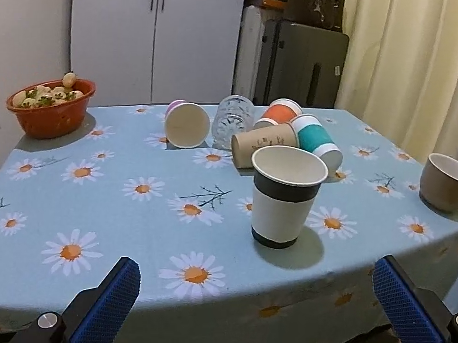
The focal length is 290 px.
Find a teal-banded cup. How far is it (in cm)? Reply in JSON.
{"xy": [313, 138], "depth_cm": 43.9}
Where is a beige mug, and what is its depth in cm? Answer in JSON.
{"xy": [447, 181], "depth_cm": 38.4}
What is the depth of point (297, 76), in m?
1.35
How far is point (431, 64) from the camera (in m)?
0.93
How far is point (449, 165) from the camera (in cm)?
43.8
